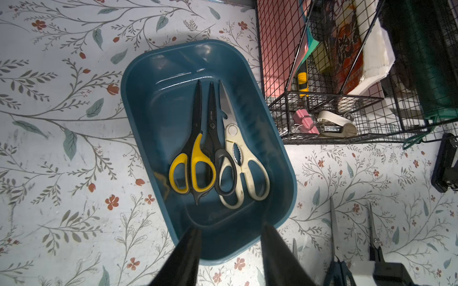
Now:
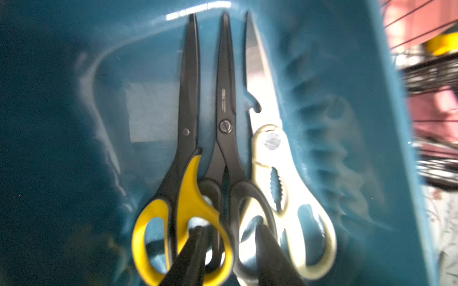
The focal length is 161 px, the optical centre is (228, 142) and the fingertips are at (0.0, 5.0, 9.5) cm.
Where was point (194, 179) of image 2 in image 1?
[198, 145]
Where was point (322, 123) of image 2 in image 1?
[251, 120]
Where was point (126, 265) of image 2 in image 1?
[165, 184]
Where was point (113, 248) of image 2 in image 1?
[160, 176]
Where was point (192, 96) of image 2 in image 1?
[198, 111]
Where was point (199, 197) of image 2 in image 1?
[201, 152]
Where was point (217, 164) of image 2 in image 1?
[208, 142]
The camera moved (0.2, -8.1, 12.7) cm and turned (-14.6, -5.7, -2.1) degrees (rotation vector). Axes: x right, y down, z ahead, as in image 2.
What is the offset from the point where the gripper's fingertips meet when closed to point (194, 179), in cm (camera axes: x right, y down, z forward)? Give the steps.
Same point in image 1: (198, 145)
Lens distortion: small
Without the rotation = (198, 145) rotated by (14.6, 5.7, 2.1) degrees = (214, 103)
Parallax in y = 103 − 179 = -76 px
Pixels from centre = 103 − 142 = -39 px
Depth = (focal length × move down − pixels from centre × move ahead) / parallax = (161 × (-8.1) − (-39) × 12.7) / (-76) = (-1304.1 − (-495.3)) / (-76) = -808.8 / (-76) = 10.6 cm
Right of the camera = (x − centre x) × depth / focal length = (194 − 228) × 10.6 / 161 = -2.2 cm
Down from the camera = (y − centre y) × depth / focal length = (179 − 142) × 10.6 / 161 = 2.4 cm
Offset = (right, down, depth) − fingertips = (-2.2, 2.4, 10.6) − (0.0, 5.0, 9.5) = (-2.2, -2.6, 1.1) cm
Between the fingers? no
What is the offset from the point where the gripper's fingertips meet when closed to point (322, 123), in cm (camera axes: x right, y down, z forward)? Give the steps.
Same point in image 1: (251, 120)
Lens distortion: small
Without the rotation = (251, 120) rotated by (14.6, 5.7, 2.1) degrees = (272, 76)
Parallax in x = 272 − 322 = -50 px
Pixels from centre = 272 − 228 = 44 px
Depth = (focal length × move right − pixels from centre × move ahead) / parallax = (161 × 0.2 − 44 × 12.7) / (-50) = (32.2 − 558.8) / (-50) = -526.6 / (-50) = 10.5 cm
Right of the camera = (x − centre x) × depth / focal length = (322 − 228) × 10.5 / 161 = 6.1 cm
Down from the camera = (y − centre y) × depth / focal length = (123 − 142) × 10.5 / 161 = -1.2 cm
Offset = (right, down, depth) − fingertips = (6.1, -1.2, 10.5) − (0.0, 5.0, 9.5) = (6.1, -6.2, 1.0) cm
Between the fingers? no
